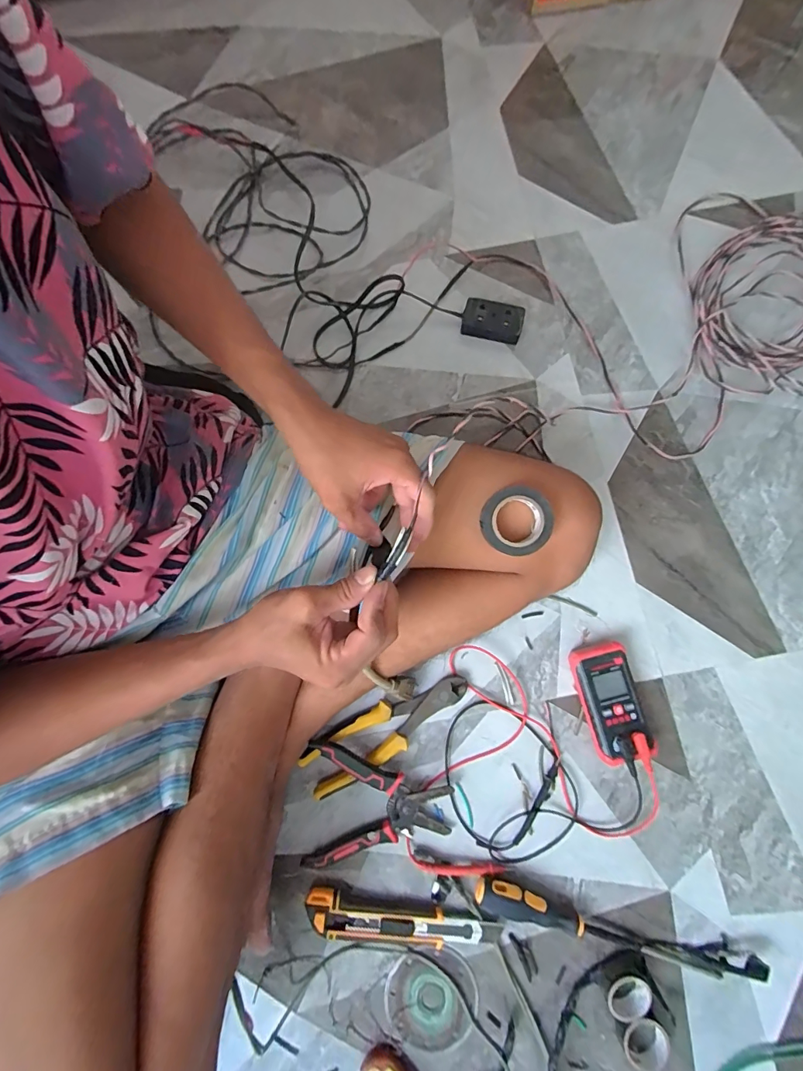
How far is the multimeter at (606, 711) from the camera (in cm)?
47.8
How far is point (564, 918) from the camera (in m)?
0.426
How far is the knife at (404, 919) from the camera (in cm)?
44.2
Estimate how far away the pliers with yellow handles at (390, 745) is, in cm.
47.8
